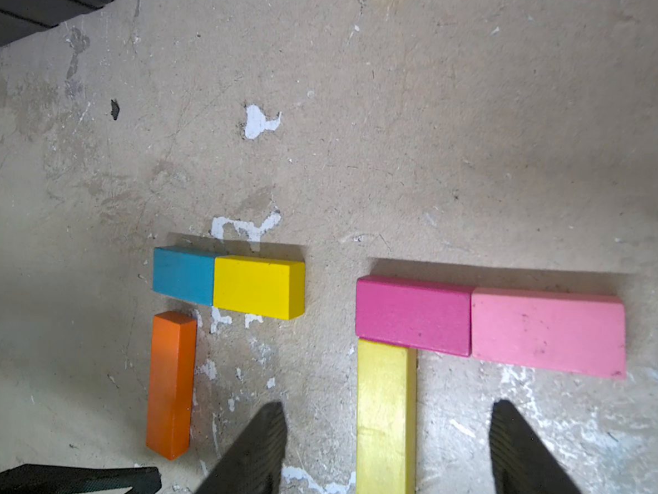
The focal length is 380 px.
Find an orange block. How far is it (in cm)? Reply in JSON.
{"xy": [172, 325], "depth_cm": 25.8}
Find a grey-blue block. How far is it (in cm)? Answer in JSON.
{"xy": [183, 267], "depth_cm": 25.2}
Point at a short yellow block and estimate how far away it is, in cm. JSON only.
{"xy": [258, 285], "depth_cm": 22.5}
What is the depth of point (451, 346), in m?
0.175
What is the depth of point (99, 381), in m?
0.317
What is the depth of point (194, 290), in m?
0.248
